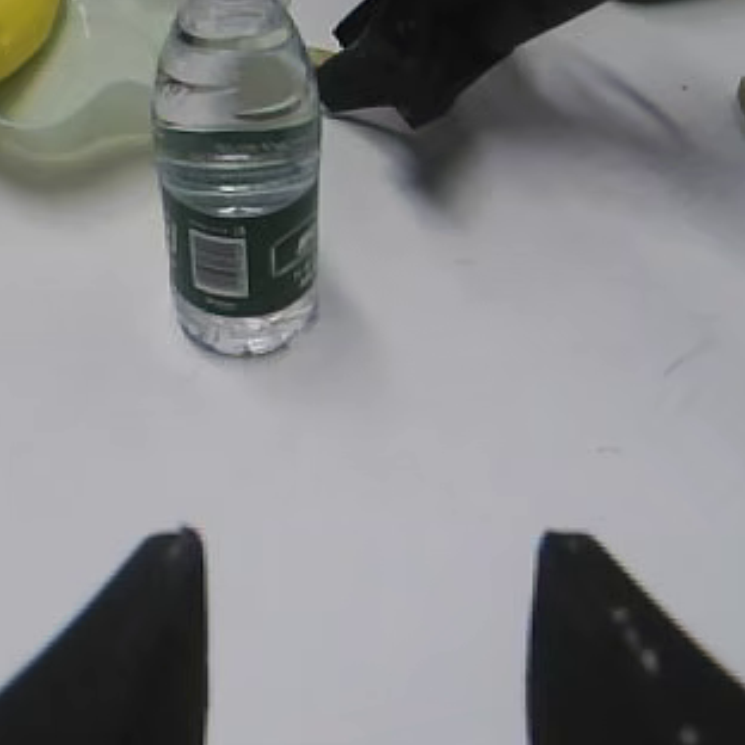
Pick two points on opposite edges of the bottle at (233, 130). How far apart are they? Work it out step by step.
True size ≈ 5.6 cm
Edge pixels: (154, 130), (318, 130)
Size in the image = 318 − 154 = 164 px
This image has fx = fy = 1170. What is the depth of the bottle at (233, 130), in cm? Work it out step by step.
Distance from the camera = focal length × true size / size in the image = 1170 × 5.6 / 164 = 40.0 cm
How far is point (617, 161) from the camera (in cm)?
54.9
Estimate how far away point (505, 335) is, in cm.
47.3
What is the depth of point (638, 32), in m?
0.621
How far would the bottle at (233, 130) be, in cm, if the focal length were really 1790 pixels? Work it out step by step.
Distance from the camera = focal length × true size / size in the image = 1790 × 5.6 / 164 = 61.1 cm
